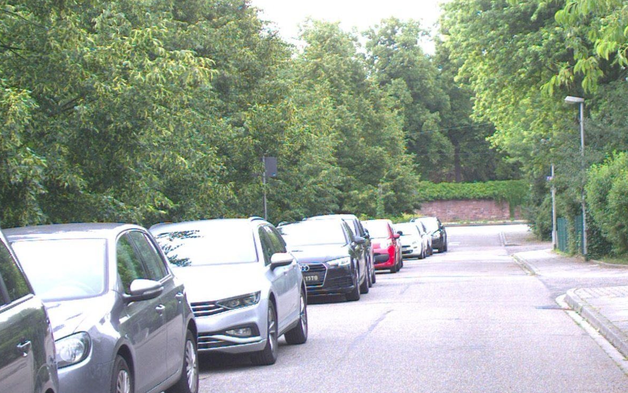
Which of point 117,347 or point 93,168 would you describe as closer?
point 117,347

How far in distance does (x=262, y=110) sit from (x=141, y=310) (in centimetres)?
3430

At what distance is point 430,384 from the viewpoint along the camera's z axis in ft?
49.8

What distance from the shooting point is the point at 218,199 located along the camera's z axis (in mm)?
33668

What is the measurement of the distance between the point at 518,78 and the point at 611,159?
5701 mm

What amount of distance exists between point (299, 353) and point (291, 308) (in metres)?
0.88

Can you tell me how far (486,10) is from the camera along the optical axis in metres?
54.4

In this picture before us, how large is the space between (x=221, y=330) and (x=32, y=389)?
338 inches

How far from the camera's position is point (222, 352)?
56.6 feet

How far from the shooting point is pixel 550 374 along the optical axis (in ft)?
52.7

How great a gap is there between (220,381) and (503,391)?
2.88 metres

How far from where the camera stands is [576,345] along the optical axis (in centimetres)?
1942

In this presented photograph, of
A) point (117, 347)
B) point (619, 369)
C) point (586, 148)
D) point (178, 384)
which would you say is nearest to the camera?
point (117, 347)

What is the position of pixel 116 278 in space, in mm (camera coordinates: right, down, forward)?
(-1356, 561, 12463)

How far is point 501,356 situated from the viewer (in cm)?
1806

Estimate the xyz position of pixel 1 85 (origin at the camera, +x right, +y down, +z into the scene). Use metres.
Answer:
(-3.22, -1.13, 18.78)

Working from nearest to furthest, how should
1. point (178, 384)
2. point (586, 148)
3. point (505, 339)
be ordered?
point (178, 384) < point (505, 339) < point (586, 148)

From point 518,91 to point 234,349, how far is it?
45.6m

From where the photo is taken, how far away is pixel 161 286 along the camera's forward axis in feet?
41.0

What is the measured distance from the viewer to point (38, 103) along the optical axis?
18077mm

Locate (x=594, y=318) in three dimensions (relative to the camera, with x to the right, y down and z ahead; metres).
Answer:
(3.79, 1.64, 24.56)

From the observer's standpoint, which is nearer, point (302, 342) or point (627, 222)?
point (302, 342)

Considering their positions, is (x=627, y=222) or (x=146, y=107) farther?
(x=627, y=222)
